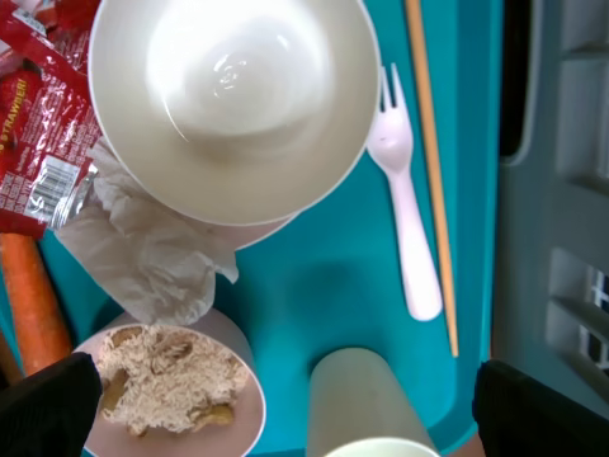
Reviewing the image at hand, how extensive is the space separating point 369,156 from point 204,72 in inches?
3.87

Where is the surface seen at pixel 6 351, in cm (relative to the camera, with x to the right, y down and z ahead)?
(-20.4, 8.4, 27.1)

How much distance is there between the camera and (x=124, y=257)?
0.611 ft

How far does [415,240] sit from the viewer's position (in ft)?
0.806

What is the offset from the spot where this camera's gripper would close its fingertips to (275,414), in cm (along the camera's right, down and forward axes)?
(-1.6, 10.2, 20.6)

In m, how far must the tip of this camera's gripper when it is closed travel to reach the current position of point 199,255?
0.113

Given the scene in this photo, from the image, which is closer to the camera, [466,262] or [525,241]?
[525,241]

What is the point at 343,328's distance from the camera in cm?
27.5

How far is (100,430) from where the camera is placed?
9.86 inches

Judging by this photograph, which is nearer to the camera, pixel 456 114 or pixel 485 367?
pixel 485 367

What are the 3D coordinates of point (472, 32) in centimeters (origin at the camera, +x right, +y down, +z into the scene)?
(8.3, -9.7, 20.6)

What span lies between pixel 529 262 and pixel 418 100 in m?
0.105

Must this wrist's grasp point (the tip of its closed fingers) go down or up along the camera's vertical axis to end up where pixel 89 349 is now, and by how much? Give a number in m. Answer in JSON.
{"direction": "down", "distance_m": 0.033}

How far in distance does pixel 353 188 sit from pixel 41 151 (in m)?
0.166

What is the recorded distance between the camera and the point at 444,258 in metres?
0.254

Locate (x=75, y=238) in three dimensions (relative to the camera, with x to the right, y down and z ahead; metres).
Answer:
(-0.111, 0.005, 0.194)

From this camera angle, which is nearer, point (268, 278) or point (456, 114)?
point (456, 114)

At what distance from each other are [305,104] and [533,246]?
140 millimetres

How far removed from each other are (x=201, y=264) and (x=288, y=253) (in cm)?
7.0

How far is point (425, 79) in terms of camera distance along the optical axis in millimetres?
215

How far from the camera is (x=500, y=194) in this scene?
23.6 cm

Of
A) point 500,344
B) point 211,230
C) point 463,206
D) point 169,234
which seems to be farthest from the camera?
point 500,344

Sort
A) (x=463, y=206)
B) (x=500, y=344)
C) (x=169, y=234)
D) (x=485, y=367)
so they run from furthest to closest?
(x=500, y=344) → (x=463, y=206) → (x=169, y=234) → (x=485, y=367)

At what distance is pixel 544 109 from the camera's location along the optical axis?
18.8 centimetres

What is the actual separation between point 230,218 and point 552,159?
149 mm

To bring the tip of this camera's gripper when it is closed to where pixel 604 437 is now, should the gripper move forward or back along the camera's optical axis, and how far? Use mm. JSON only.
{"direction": "back", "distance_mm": 33}

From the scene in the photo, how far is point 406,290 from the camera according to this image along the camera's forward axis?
0.262 meters
